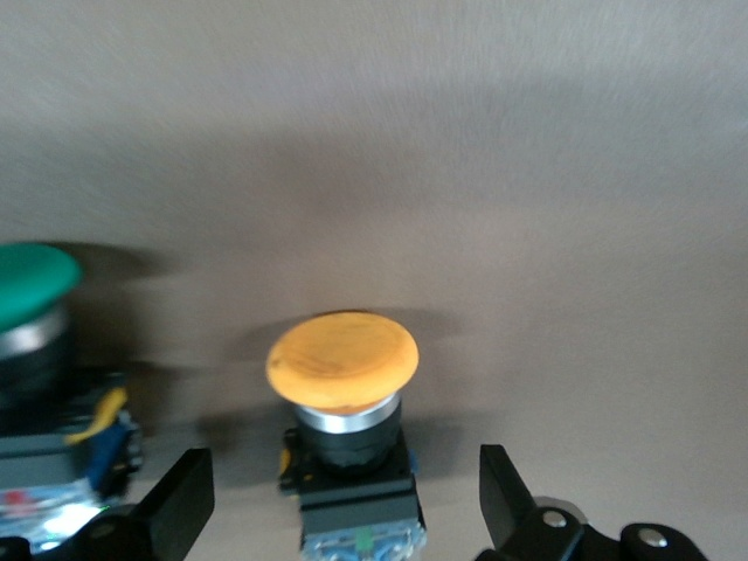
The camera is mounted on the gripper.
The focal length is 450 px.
If the yellow button at (341, 361) is pushed straight away from the green button at (37, 274), which way does the yellow button at (341, 361) slide in the image, left or right?
Answer:
right
Claim one: the green button at (37, 274) sits left of the yellow button at (341, 361). Claim two: the green button at (37, 274) sits right of the yellow button at (341, 361). Which claim is false, the first claim or the second claim?
Answer:
the second claim
If a loop walks image rows from top to bottom, which of the green button at (37, 274) or the yellow button at (341, 361) does it hit last?
Answer:
the yellow button
